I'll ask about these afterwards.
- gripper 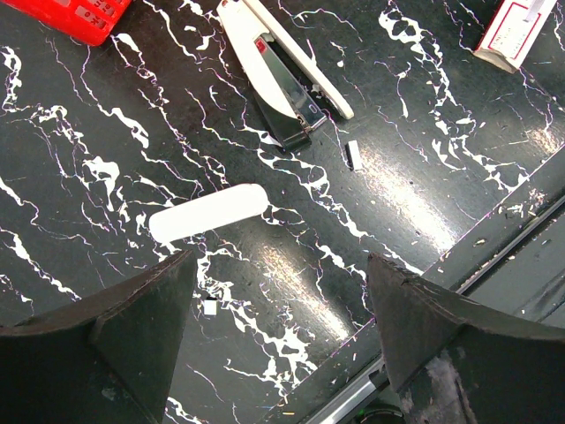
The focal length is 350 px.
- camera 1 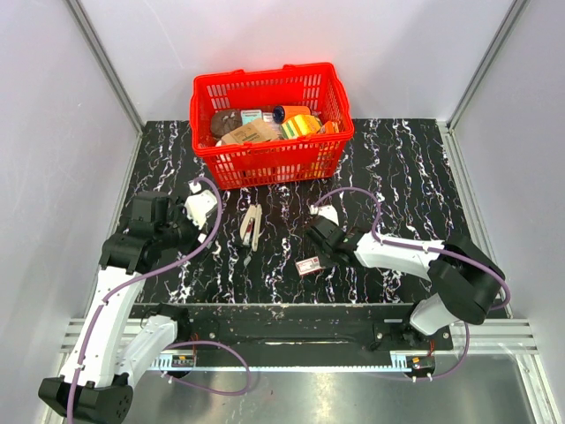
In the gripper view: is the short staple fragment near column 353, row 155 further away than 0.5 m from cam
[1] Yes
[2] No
[2] No

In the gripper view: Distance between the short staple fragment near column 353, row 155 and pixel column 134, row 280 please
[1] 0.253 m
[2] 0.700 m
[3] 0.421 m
[1] 0.253 m

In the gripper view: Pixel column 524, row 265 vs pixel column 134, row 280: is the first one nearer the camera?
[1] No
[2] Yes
[1] No

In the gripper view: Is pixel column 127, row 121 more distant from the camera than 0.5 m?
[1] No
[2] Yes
[1] No

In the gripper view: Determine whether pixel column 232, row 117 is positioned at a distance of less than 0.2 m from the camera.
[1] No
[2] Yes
[1] No

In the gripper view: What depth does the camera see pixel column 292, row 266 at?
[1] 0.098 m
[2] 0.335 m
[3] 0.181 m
[2] 0.335 m

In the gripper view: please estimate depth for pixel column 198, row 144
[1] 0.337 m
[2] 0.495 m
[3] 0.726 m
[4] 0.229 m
[1] 0.337 m

